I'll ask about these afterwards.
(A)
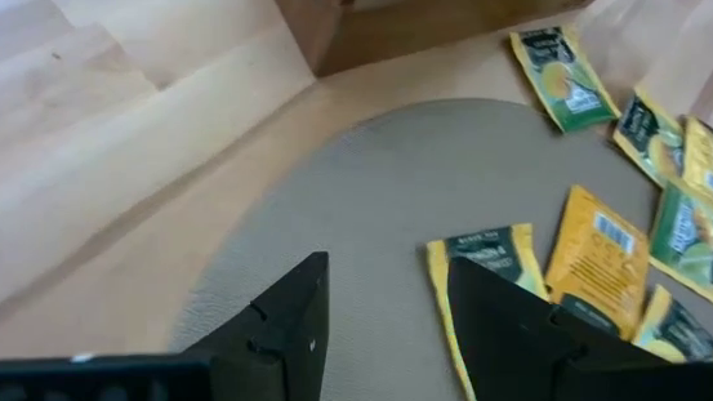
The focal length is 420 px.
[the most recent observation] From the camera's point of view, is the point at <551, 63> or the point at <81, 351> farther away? The point at <551, 63>.
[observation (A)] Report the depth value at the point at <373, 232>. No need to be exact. 8 in.
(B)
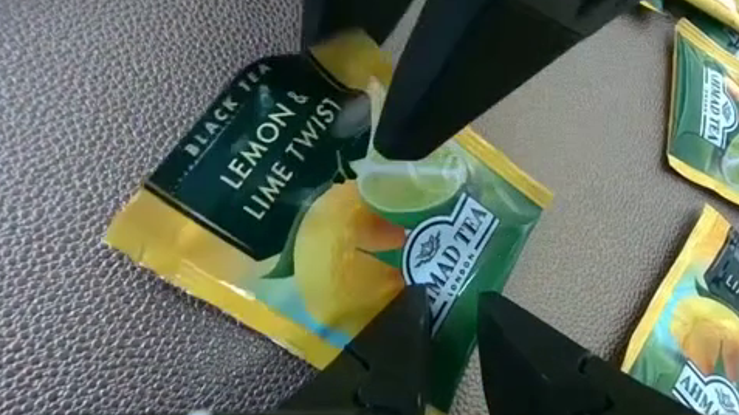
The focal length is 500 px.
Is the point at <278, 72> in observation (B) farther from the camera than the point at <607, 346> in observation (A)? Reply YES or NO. YES.
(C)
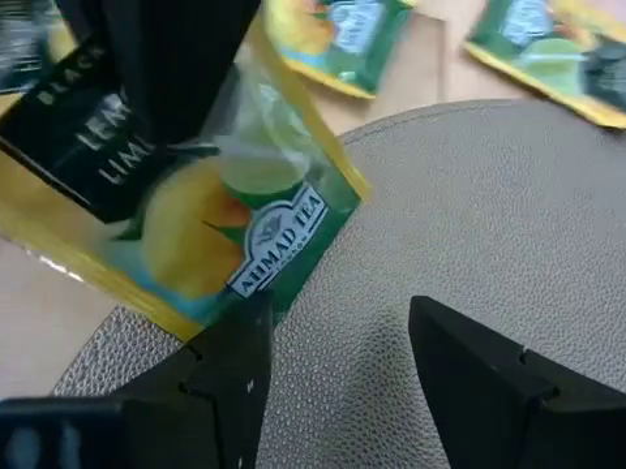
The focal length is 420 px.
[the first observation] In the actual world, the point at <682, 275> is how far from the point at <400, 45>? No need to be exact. 9 in.
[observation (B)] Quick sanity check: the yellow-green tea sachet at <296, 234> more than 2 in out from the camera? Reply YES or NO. YES.
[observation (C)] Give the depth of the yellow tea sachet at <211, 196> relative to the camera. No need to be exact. 4 in.
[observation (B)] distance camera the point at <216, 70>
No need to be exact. 4 in.
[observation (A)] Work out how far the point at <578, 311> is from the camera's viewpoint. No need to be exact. 9 in.
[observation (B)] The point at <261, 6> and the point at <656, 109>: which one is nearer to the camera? The point at <261, 6>.
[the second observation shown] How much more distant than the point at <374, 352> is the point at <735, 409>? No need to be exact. 2 in.
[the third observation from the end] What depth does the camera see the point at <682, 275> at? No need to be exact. 10 in.
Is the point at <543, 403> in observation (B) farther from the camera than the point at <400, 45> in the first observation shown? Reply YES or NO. NO.
